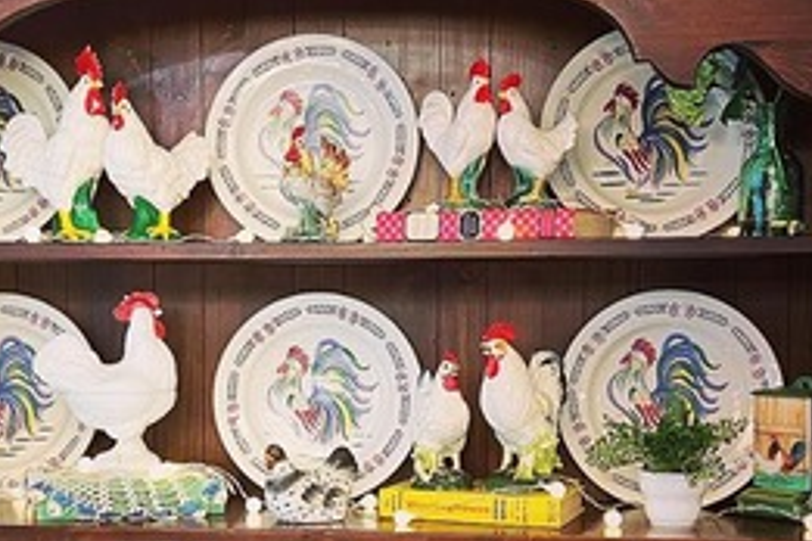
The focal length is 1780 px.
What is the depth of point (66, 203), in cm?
211.0
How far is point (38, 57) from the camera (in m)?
2.243
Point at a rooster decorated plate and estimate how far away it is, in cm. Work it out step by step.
Pixel: (658, 374)
Edge pixels: (561, 411), (770, 340)
Size in the image = √((770 − 561)² + (411 − 340)²) = 221 px
Real size ≈ 26.7 cm
Depth = focal length × real size ÷ size in the image = 1780 × 26.7 ÷ 221 = 215.0 cm
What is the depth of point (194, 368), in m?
2.250
